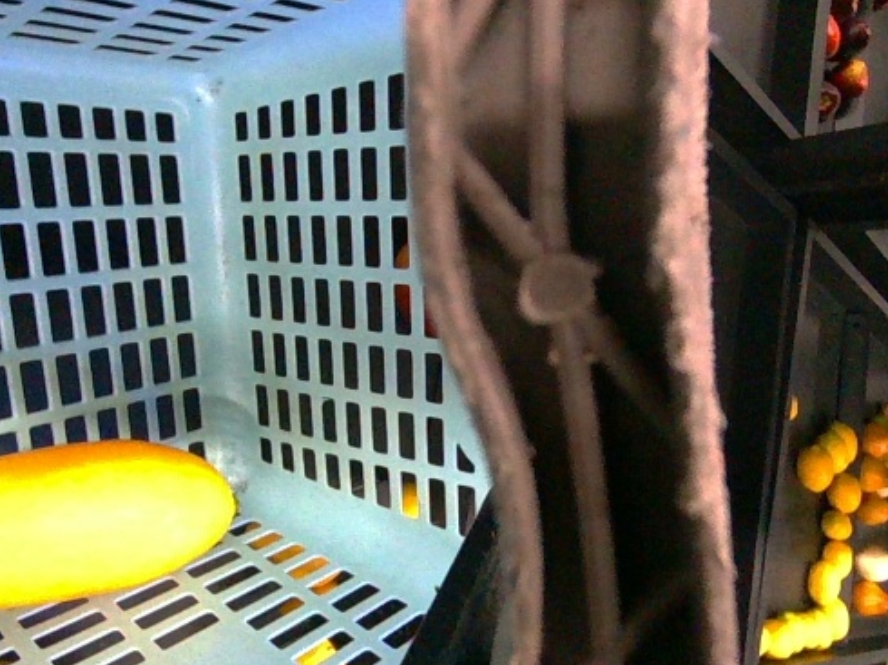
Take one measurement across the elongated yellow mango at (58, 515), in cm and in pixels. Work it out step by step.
Actual size ≈ 5.4 cm
Endpoints: (48, 448), (72, 596)
Apparent size = √((72 − 48)² + (596 − 448)²) = 150 px
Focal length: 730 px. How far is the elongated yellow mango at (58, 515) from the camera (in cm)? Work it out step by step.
Depth = focal length × actual size ÷ apparent size = 730 × 5.4 ÷ 150 = 26.3 cm
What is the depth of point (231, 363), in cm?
34.4
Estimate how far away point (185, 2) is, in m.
0.228
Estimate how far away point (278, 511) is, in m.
0.346
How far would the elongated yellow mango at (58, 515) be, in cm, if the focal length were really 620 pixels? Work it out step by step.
Depth = focal length × actual size ÷ apparent size = 620 × 5.4 ÷ 150 = 22.3 cm
